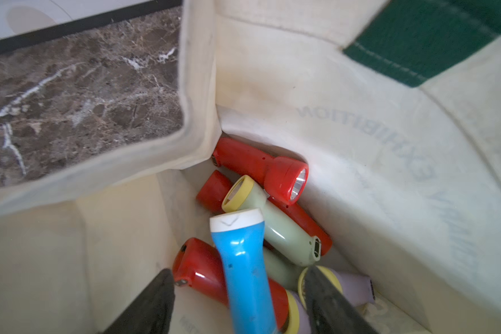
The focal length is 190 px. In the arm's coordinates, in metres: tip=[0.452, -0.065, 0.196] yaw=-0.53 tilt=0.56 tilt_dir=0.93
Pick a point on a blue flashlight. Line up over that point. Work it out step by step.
Blue flashlight: at (237, 228)
Going straight down, the gripper lands at: (234, 243)
Offset right in the picture ≈ 0.002 m
Offset up in the picture ≈ 0.012 m
Picture right, in the arm's axes = (cos(yaw), sin(yaw)) = (cos(-0.53), sin(-0.53)) = (0.863, -0.506)
Picture up, in the arm's axes = (-sin(yaw), cos(yaw)) = (0.506, 0.863)
Move = offset right · picture right + offset up · picture up = 0.002 · (0.863, -0.506) + 0.012 · (0.506, 0.863) = (0.008, 0.009) m
New position = tip + move = (0.452, -0.065) + (0.008, 0.009) = (0.460, -0.056) m
Length of the move = √(0.008² + 0.009²) = 0.012 m
Lined up before moving (within 0.02 m)? 0.012 < 0.02, so yes
